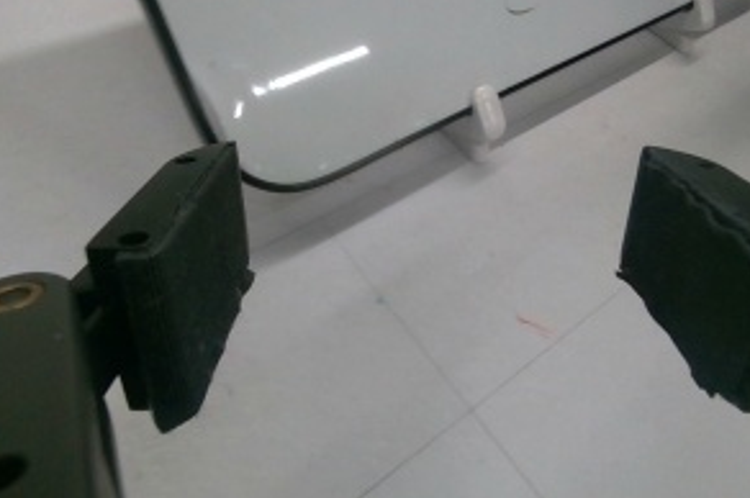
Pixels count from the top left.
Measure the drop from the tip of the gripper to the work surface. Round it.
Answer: 10 centimeters.
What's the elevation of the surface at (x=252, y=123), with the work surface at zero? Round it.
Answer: 5 centimeters.
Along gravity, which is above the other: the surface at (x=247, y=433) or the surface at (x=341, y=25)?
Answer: The surface at (x=341, y=25).
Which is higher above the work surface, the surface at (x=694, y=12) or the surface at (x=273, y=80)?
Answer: The surface at (x=273, y=80).
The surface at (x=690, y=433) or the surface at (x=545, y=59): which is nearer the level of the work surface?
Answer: The surface at (x=690, y=433).
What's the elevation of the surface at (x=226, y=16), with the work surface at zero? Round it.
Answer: 7 centimeters.
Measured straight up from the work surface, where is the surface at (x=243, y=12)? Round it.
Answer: 7 centimeters.
